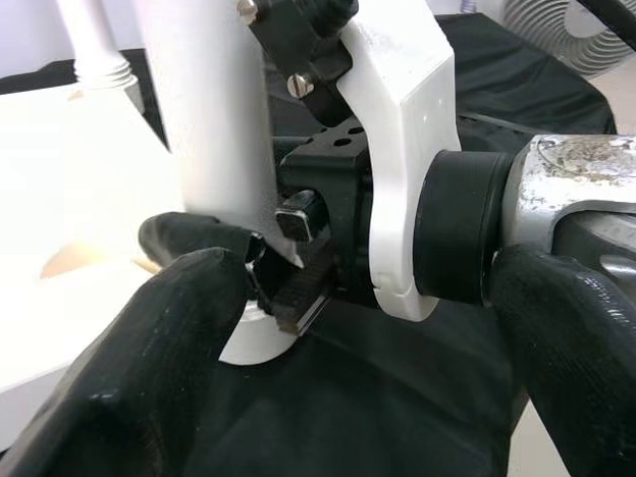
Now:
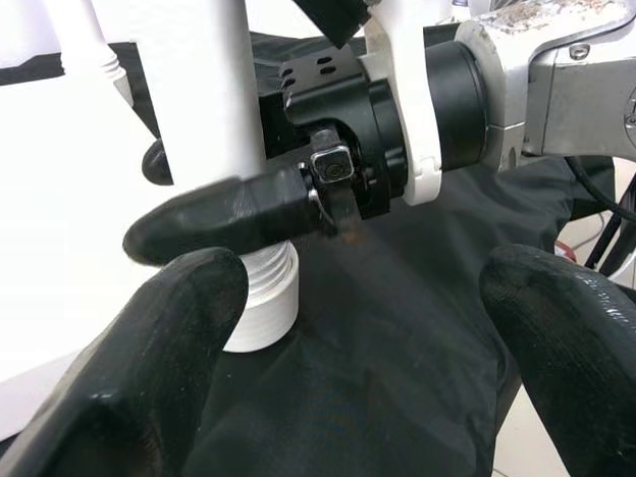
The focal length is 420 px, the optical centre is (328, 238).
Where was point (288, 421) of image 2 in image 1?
[299, 425]
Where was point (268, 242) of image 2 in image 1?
moved
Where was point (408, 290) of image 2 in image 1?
hidden
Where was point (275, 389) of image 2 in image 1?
[286, 393]
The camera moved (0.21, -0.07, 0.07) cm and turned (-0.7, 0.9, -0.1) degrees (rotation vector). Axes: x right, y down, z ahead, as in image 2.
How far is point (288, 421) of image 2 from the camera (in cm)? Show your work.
In image 1: (299, 425)
Lens distortion: small
With the camera's turn undone = (299, 425) rotated by (0.7, -0.9, 0.1) degrees = (292, 419)
Shift in x = 292 - 288 = 4 px, too small to triangulate
Depth: about 19.2 cm
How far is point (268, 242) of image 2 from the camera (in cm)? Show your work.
In image 1: it moved, so can't triangulate
Depth: about 14.1 cm
